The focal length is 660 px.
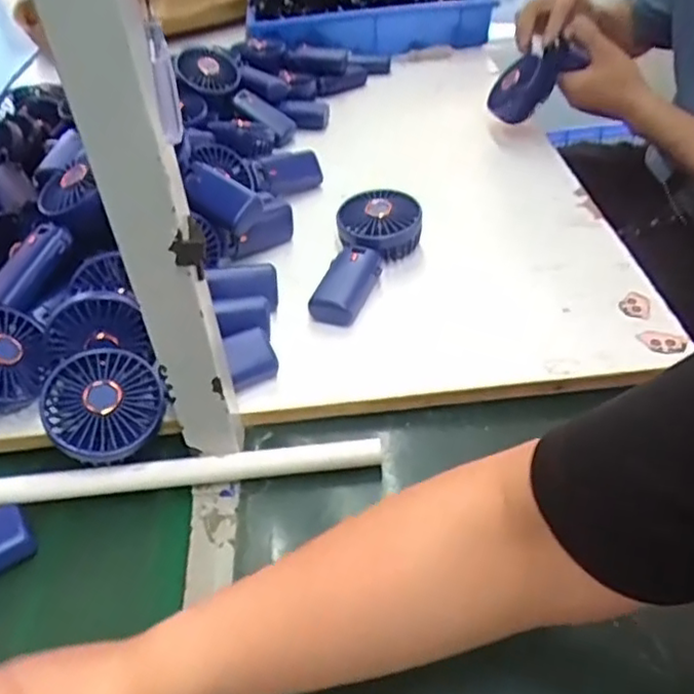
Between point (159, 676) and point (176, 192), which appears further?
point (176, 192)

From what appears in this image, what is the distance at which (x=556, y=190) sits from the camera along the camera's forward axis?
0.815m

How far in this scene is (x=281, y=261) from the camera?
70.2 centimetres

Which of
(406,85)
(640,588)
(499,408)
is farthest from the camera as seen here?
(406,85)

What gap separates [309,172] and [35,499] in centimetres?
45.2

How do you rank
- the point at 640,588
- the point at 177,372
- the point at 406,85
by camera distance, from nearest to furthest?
1. the point at 640,588
2. the point at 177,372
3. the point at 406,85

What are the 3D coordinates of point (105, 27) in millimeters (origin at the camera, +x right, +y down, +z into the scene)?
(-109, -144, 300)

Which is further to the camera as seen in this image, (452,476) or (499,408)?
(499,408)

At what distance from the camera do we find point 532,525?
0.341 m

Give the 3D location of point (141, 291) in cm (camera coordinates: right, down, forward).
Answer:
(-12.5, -3.4, 40.2)

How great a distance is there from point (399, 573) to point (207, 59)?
0.735 metres

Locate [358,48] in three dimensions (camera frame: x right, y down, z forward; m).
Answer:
(0.018, -0.455, 1.013)

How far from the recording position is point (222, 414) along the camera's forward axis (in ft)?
1.580

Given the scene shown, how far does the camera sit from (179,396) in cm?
46.7

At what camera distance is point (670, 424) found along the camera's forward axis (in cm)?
27.8

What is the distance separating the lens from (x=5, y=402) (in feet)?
1.697

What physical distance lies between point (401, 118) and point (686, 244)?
1.501ft

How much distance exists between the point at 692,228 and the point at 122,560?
0.895m

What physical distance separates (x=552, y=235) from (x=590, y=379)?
0.243m

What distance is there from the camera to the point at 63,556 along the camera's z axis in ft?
1.591

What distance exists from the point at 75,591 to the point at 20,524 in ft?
0.208

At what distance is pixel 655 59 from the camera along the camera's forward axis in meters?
1.098

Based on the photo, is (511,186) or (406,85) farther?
(406,85)
